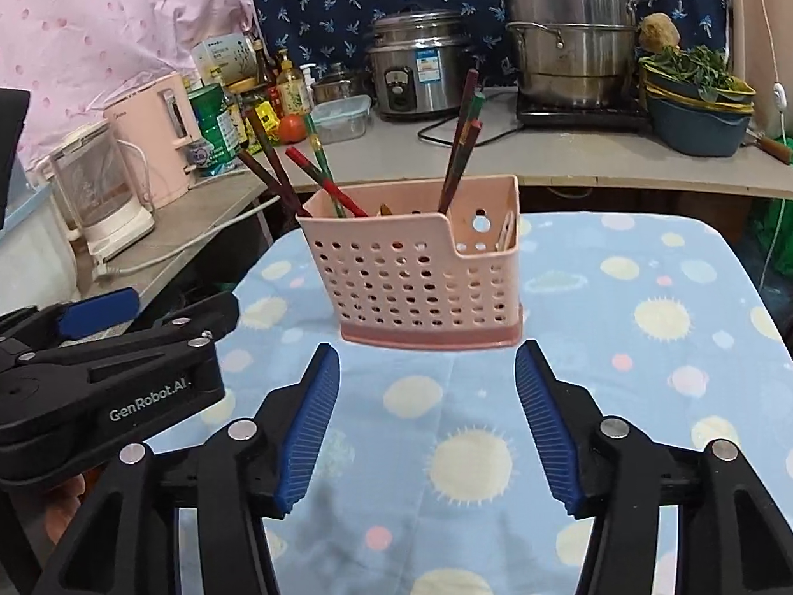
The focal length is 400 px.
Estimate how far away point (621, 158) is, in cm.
61.1
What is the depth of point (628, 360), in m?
0.31
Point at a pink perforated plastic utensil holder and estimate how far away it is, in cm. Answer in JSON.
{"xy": [416, 276], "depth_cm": 32.7}
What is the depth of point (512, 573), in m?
0.19
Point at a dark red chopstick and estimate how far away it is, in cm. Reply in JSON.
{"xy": [327, 184], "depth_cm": 30.3}
